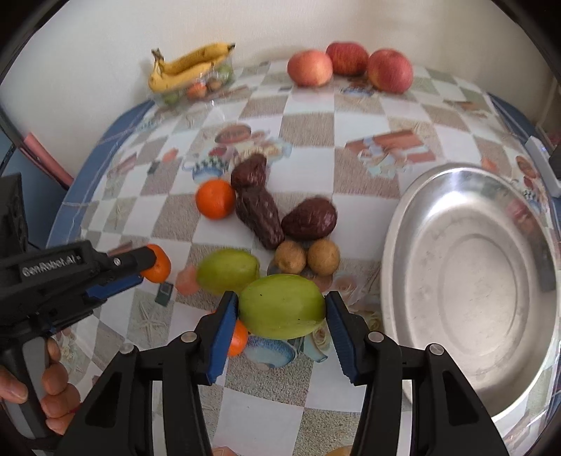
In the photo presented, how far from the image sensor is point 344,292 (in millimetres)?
156

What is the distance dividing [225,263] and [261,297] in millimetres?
51

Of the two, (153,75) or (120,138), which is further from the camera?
(120,138)

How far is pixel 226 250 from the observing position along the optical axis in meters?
0.157

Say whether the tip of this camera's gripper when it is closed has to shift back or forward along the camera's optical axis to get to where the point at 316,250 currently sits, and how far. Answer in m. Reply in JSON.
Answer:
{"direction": "forward", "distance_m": 0.023}

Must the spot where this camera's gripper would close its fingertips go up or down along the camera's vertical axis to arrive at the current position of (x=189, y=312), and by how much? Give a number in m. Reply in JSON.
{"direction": "down", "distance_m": 0.028}

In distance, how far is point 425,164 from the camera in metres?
0.179

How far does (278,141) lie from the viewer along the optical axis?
23.2 cm

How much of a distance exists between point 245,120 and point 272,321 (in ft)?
0.867

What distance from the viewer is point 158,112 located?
1.253 feet

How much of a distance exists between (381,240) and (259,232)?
0.332 feet

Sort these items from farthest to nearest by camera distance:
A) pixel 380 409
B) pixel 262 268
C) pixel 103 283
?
pixel 262 268 > pixel 103 283 > pixel 380 409

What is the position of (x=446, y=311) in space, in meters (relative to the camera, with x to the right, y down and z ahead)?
(0.135, 0.057, 0.129)

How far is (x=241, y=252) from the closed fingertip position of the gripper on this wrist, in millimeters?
49

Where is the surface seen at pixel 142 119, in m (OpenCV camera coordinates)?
(-0.341, -0.304, 0.393)

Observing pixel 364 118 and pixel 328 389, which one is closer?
pixel 328 389

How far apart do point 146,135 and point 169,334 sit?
378 millimetres

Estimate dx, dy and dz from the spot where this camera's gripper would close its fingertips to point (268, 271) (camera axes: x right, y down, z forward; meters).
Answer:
(-0.010, -0.012, 0.047)

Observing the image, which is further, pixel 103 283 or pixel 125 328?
pixel 125 328

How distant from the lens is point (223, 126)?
0.269m

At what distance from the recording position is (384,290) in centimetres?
12.0

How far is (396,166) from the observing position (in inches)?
7.35

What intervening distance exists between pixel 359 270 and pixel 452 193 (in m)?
0.122

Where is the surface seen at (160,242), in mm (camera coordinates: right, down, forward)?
(-133, 1, 215)

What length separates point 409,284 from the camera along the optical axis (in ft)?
0.474

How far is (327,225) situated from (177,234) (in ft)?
0.513

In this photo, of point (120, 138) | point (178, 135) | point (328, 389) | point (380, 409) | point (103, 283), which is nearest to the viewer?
point (380, 409)
